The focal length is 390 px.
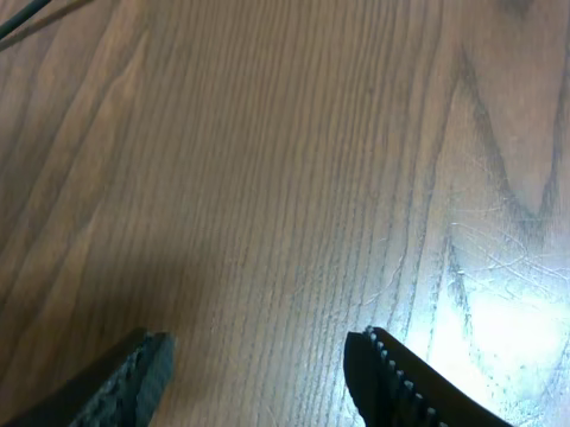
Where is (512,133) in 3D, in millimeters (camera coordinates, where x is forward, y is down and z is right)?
(222, -45, 126)

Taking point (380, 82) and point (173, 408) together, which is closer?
point (173, 408)

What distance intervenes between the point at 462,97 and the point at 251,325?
0.171 metres

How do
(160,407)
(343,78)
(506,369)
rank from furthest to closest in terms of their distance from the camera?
(343,78) → (506,369) → (160,407)

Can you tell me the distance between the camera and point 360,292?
19.3cm

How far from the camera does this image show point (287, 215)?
197 millimetres

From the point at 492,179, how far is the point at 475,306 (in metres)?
0.069

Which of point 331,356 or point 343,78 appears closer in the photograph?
point 331,356

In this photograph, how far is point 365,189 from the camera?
0.672 ft

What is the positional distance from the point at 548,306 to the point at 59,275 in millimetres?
242

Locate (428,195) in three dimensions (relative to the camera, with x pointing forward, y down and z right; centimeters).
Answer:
(20.8, -1.0, 7.5)

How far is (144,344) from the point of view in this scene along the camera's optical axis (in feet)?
0.288

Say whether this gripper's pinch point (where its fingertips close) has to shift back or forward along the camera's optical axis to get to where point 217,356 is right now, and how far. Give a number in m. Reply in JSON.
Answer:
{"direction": "forward", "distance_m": 0.083}

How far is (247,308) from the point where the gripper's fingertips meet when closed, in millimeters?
91

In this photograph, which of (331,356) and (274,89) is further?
(274,89)

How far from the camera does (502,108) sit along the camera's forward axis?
22.5cm

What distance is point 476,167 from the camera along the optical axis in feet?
0.705

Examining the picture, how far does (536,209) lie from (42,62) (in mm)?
278

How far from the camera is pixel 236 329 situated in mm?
182

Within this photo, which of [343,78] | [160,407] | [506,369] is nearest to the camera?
[160,407]

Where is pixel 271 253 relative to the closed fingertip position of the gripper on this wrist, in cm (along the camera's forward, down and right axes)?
(9.7, -1.4, 0.0)

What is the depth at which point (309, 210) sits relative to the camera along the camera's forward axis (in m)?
0.199

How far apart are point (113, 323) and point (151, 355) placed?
0.329 ft

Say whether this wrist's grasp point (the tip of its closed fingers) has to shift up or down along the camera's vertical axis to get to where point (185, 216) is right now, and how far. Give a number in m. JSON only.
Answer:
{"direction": "up", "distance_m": 0.032}

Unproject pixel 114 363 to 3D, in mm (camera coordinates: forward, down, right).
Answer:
(72, 29, -33)

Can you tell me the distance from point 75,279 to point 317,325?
0.119 metres

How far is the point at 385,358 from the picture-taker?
0.081 meters
